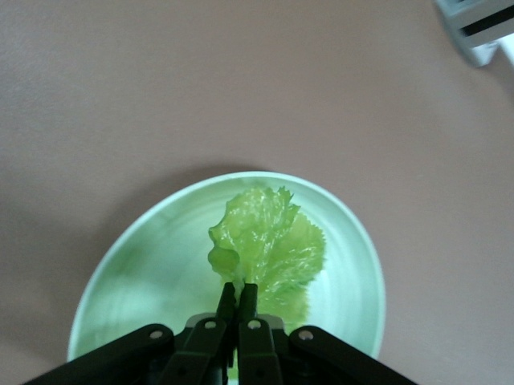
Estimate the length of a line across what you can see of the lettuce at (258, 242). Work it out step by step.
Actual size ≈ 7.0 cm
Edges: (216, 224), (320, 271)
Apparent size = sqrt((320 - 216)^2 + (271 - 224)^2) = 114 px
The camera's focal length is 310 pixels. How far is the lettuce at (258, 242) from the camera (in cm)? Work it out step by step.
Distance = focal length * actual size / apparent size = 310 * 7.0 / 114 = 19.0 cm
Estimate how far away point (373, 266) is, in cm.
21.8
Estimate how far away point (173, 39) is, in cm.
18.5
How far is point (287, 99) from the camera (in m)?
0.216
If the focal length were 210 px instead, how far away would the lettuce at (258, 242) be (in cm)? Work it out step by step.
Distance = focal length * actual size / apparent size = 210 * 7.0 / 114 = 12.9 cm
